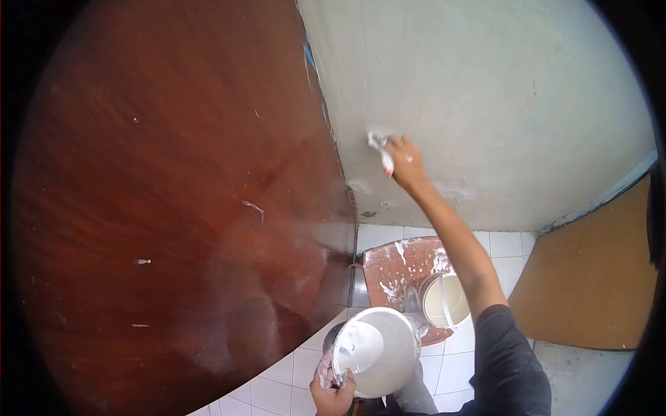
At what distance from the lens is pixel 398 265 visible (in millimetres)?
796

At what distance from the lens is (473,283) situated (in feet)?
0.99

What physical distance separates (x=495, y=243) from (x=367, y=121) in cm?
125.9

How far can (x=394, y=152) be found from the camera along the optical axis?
43.9 cm

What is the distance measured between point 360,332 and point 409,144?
0.45 metres

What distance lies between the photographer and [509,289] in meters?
1.01

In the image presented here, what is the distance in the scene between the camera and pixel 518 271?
40.23 inches

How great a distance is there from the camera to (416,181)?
428 millimetres

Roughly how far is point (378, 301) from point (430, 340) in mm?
272

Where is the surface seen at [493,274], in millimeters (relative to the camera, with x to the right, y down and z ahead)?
(266, 101, 284)

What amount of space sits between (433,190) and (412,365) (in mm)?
366

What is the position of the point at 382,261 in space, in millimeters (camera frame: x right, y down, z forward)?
(170, 175, 797)

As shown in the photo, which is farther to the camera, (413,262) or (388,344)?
(413,262)

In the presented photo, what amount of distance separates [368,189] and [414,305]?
1.628 ft

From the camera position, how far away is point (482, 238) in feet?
3.77

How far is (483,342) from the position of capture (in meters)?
0.20

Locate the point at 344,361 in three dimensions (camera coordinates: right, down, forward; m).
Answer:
(0.015, 0.333, 0.407)

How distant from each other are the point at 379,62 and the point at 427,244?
68.3 centimetres

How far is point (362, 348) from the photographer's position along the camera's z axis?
43.0cm
